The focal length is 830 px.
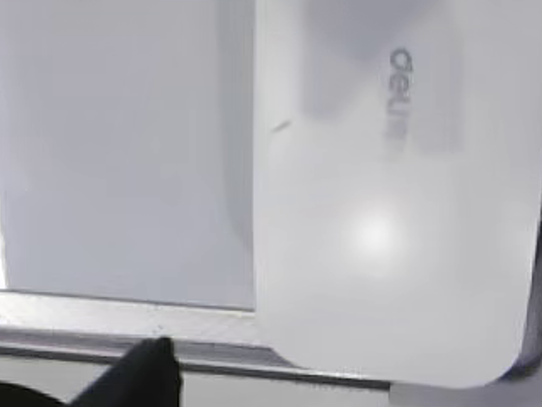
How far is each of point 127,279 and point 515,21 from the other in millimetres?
128

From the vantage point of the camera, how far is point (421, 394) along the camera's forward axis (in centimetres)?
20.6

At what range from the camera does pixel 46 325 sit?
0.240 metres

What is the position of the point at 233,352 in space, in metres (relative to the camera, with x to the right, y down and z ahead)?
(-0.010, 0.040, 0.223)

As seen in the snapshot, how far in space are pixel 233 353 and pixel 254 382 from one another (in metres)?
0.022

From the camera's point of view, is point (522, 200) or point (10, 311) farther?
point (10, 311)

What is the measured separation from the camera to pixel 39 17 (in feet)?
0.714

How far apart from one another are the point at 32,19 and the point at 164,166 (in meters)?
0.048

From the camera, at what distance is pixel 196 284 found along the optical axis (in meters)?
0.226

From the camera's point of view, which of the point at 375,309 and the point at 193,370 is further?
the point at 193,370

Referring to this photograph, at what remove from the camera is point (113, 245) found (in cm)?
23.0

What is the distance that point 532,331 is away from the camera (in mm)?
197

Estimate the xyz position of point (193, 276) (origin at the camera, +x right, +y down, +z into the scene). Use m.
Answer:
(-0.020, 0.019, 0.226)

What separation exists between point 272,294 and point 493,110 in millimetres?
64

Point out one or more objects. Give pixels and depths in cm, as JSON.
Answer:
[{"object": "eraser", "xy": [402, 112], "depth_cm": 16.4}]

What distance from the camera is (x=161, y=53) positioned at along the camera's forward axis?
0.212 m

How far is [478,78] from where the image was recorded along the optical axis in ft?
0.519

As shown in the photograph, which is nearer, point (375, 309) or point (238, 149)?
point (375, 309)
